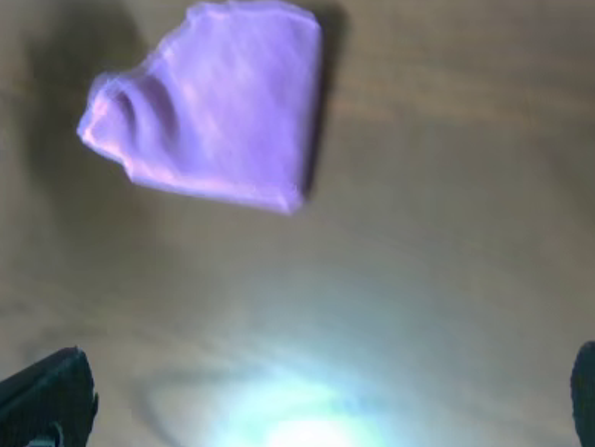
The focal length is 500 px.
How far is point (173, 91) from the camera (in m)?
0.355
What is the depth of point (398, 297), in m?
0.305
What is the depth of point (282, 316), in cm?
32.8
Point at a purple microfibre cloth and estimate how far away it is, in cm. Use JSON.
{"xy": [199, 120], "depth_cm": 34.4}
